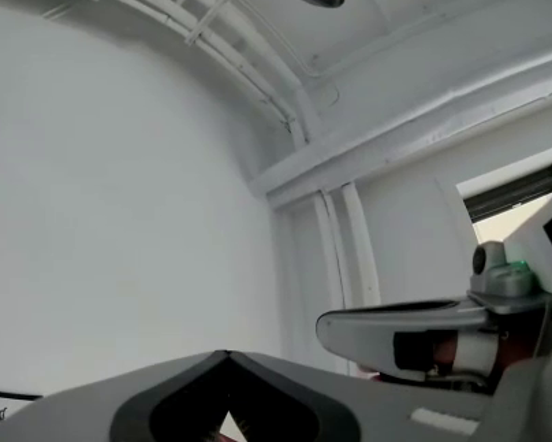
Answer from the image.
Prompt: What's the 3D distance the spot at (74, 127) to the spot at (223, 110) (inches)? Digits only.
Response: 45.1

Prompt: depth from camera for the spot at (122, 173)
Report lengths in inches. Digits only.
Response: 26.7

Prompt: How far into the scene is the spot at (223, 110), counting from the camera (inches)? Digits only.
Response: 60.0

